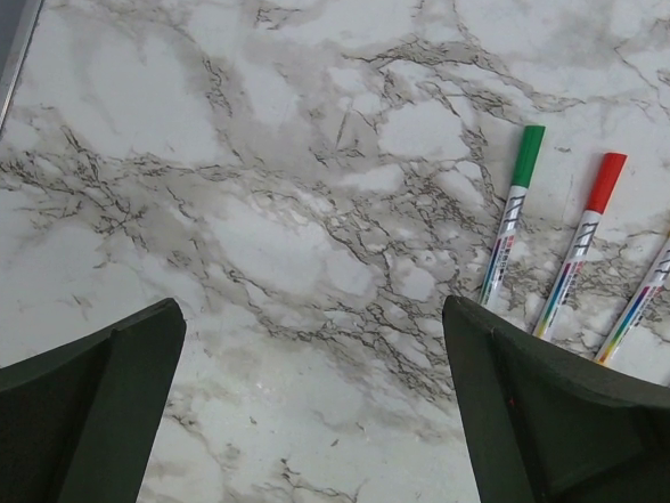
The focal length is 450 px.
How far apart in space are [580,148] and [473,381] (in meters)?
0.232

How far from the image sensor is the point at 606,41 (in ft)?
0.946

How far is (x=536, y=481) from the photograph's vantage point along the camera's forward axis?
0.084 meters

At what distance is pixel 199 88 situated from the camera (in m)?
0.291

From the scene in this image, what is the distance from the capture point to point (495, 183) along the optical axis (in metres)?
0.289

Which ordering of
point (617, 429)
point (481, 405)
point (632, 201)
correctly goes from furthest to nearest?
point (632, 201) > point (481, 405) > point (617, 429)

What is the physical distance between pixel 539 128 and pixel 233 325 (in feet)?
0.760

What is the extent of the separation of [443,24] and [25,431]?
305 mm

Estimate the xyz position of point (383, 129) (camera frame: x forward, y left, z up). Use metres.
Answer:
(0.290, -0.031, 0.079)

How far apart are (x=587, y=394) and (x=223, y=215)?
0.253 m

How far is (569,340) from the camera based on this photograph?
29.0cm

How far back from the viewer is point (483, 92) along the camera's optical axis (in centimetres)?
28.9

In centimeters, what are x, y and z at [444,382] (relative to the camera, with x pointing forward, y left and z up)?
(29.1, -7.2, -8.5)

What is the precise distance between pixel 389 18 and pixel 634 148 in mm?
181

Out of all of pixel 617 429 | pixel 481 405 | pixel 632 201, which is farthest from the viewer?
pixel 632 201

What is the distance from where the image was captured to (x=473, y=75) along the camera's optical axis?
0.289 m

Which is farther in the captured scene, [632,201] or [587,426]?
[632,201]

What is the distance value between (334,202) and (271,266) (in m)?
0.058

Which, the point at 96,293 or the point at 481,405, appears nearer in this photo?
the point at 481,405

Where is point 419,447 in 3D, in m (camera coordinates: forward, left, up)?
(0.291, -0.056, -0.128)

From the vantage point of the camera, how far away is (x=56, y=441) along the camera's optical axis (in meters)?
0.080

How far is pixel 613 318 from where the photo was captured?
28.9 cm

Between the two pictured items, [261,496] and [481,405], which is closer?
[481,405]
